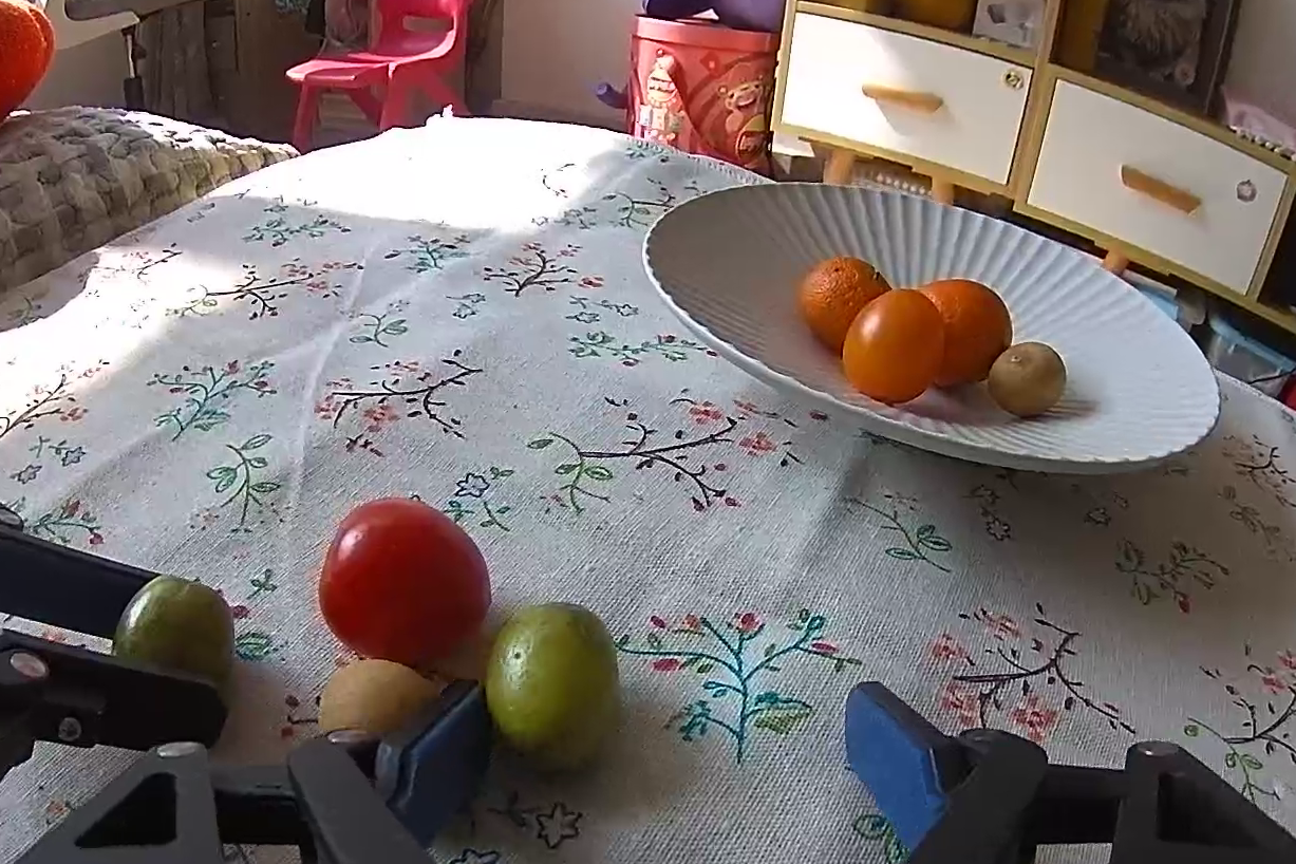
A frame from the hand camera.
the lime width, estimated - 1.0 inches
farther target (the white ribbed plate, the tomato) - the white ribbed plate
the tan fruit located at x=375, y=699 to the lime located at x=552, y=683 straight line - 1.2 inches
